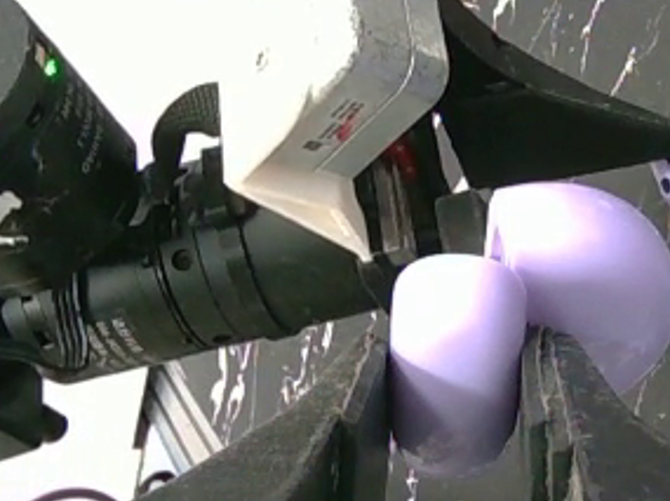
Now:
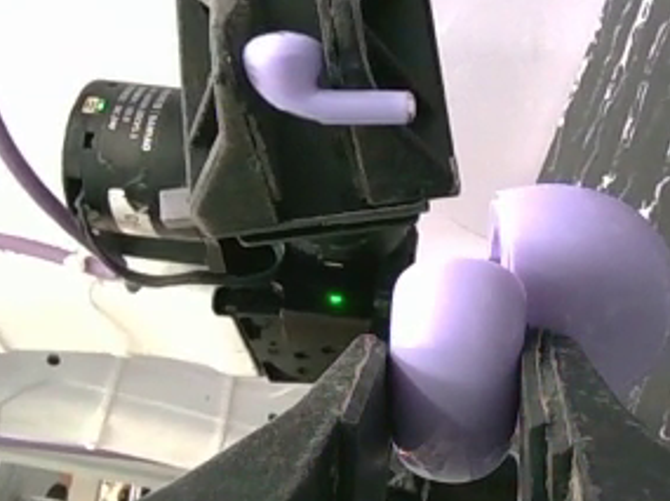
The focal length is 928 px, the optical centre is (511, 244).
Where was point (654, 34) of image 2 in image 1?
hidden
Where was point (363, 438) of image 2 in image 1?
on the gripper
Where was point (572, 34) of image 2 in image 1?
hidden
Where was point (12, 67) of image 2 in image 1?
out of view
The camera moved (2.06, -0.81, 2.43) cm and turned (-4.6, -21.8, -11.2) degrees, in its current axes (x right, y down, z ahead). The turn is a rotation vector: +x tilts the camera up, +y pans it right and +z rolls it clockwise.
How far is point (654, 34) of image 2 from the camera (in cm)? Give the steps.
Match in image 1: hidden, so can't triangulate
Estimated depth ≈ 61.5 cm
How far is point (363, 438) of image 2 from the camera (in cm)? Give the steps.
Match in image 1: it moves with the camera, so can't triangulate
Estimated depth ≈ 10.5 cm
